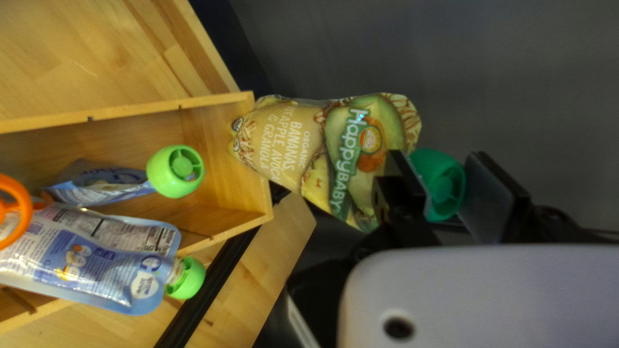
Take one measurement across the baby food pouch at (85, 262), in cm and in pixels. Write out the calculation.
Real size ≈ 6.7 cm
Opposite edges: (76, 301), (97, 213)
Size in the image = √((97 - 76)² + (301 - 213)²) = 90 px
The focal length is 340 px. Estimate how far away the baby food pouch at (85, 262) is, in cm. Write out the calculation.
Distance = focal length · real size / size in the image = 340 · 6.7 / 90 = 25.3 cm
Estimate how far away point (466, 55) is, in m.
0.45
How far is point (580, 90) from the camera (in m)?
0.42
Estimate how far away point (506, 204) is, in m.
0.12
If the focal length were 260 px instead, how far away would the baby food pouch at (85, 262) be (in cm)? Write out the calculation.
Distance = focal length · real size / size in the image = 260 · 6.7 / 90 = 19.4 cm
